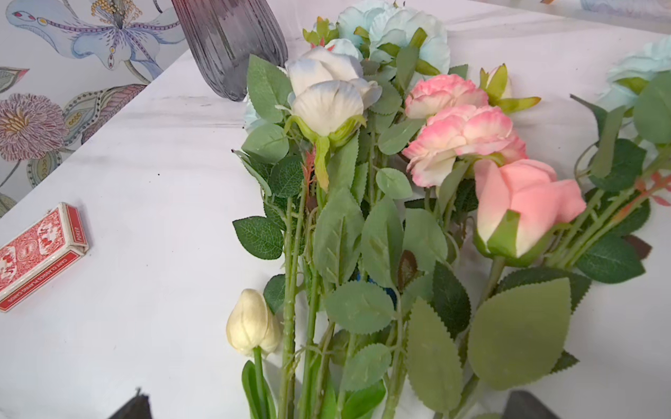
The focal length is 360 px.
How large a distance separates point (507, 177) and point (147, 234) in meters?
0.319

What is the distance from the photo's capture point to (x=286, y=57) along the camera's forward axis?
414mm

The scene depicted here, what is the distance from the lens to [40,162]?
489mm

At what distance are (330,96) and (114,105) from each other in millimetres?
446

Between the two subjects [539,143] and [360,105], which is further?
[539,143]

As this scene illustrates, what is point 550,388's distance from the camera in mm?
205

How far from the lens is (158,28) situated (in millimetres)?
530

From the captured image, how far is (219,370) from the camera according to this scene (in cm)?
25.8

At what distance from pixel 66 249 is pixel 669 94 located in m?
0.490

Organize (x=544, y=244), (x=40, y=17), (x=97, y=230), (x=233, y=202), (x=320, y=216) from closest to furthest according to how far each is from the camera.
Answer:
1. (x=544, y=244)
2. (x=320, y=216)
3. (x=233, y=202)
4. (x=97, y=230)
5. (x=40, y=17)

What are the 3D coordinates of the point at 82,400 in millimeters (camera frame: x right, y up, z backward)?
(-201, -142, -272)

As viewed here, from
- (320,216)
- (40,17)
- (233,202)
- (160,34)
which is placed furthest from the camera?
(160,34)

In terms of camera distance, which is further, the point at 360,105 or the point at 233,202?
the point at 233,202

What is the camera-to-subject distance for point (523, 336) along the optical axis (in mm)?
197

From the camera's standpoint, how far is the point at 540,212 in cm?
20.6

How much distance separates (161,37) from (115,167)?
235mm

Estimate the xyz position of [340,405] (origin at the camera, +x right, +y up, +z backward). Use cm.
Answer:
(0.2, -10.2, -19.6)

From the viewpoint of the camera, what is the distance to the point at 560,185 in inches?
8.04

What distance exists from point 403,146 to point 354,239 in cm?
7.3

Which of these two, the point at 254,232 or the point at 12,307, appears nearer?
the point at 254,232

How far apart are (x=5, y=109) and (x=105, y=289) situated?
0.984ft

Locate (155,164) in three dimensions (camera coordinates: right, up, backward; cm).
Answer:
(-20.3, 4.6, -39.6)

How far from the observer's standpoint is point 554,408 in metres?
0.200
